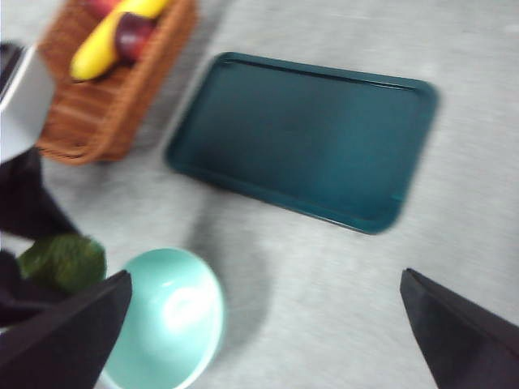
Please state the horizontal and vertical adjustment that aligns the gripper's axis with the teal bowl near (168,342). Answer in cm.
9.4 cm left and 18.7 cm down
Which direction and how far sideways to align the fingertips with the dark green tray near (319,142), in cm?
5.6 cm right
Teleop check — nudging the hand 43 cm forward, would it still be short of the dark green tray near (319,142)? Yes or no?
No
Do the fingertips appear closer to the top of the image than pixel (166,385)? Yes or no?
Yes
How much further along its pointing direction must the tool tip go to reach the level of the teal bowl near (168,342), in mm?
171 mm
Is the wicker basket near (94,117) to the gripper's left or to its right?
Left
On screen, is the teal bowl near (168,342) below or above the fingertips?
Below
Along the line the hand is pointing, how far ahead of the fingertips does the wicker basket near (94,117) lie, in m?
0.380 m
